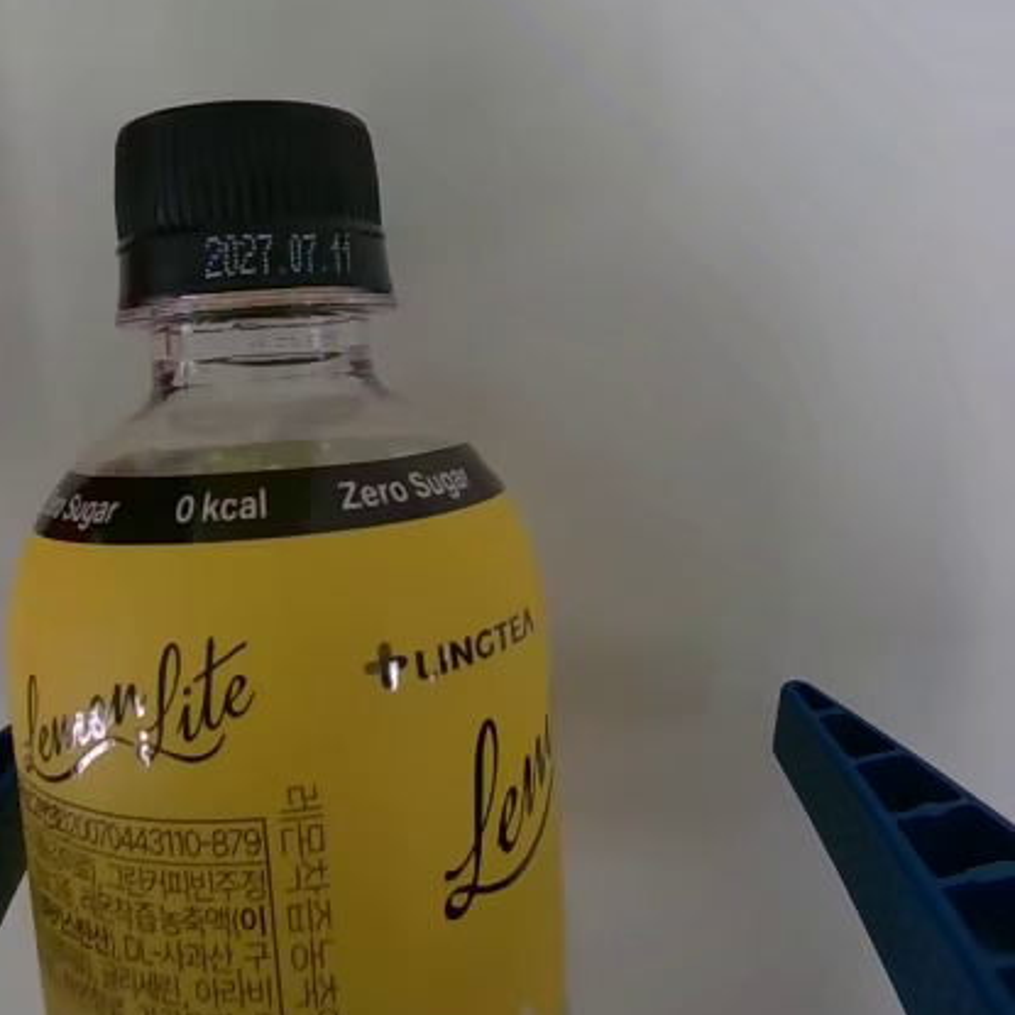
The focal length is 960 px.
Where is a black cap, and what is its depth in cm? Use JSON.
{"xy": [196, 199], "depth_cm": 9.9}
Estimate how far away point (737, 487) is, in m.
0.15
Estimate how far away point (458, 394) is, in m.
0.15
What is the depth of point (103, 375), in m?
0.15
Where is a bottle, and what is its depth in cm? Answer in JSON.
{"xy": [282, 710], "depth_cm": 8.7}
